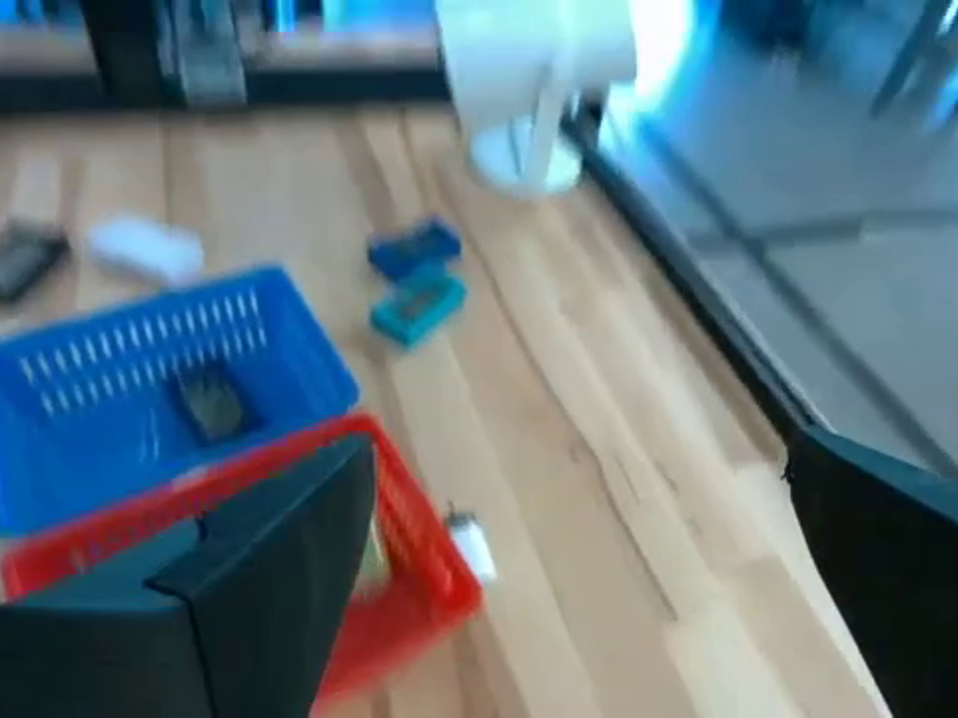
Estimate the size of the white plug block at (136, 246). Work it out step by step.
Physical span ≈ 7.5 cm
Edge pixels: (88, 232), (201, 265)
Apparent span = √((201 − 88)² + (265 − 232)²) = 118 px
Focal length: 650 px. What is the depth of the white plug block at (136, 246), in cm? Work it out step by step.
Depth = focal length × physical span ÷ apparent span = 650 × 7.5 ÷ 118 = 41.3 cm
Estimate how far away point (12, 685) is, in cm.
4.0
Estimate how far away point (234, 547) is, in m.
0.067
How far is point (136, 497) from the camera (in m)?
0.277
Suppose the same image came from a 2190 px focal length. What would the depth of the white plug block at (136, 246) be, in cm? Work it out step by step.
Depth = focal length × physical span ÷ apparent span = 2190 × 7.5 ÷ 118 = 139.2 cm
